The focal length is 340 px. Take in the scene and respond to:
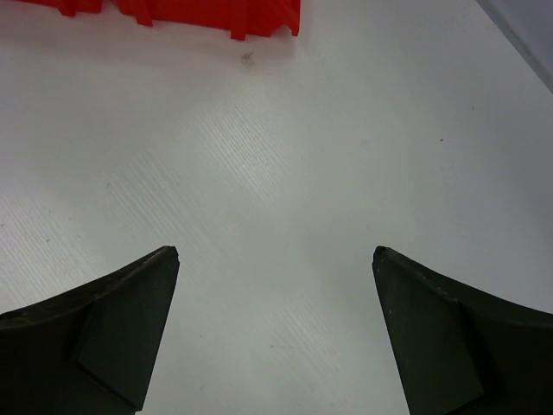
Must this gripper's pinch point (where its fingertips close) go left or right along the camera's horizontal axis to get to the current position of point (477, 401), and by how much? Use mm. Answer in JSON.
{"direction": "right", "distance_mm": 44}

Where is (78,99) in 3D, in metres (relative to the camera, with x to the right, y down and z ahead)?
(-0.179, -0.097, 0.308)

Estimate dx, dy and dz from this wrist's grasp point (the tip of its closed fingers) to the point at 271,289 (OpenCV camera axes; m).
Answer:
(-0.002, 0.054, 0.158)

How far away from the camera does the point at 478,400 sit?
72 millimetres

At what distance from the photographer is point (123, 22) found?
0.323m

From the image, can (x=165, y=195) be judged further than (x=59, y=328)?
Yes

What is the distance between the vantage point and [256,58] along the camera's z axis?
1.099 feet

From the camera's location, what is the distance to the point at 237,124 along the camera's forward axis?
324 millimetres

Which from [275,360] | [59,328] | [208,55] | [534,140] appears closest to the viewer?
[59,328]

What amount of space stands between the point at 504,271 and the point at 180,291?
1.036 feet

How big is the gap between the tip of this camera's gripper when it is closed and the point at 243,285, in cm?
16.6

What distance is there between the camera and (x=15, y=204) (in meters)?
0.290

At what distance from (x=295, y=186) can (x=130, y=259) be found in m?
0.162

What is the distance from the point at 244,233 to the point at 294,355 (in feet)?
0.387

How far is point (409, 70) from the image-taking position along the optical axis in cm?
35.4

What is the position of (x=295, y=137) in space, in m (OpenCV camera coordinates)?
(0.022, -0.067, 0.330)

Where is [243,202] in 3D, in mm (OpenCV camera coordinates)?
(-28, -3, 315)

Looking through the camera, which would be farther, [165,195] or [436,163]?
[436,163]

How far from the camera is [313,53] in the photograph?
1.127ft

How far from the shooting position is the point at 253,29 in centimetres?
32.6

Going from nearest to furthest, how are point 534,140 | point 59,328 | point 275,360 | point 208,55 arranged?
point 59,328, point 275,360, point 208,55, point 534,140

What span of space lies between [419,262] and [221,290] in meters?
0.190

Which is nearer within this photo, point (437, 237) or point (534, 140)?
point (437, 237)

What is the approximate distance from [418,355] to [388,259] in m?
0.036

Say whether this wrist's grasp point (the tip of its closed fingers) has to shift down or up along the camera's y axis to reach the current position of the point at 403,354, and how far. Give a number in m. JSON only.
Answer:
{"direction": "down", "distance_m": 0.029}

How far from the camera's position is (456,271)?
33.1 centimetres

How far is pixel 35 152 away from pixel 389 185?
0.327 m
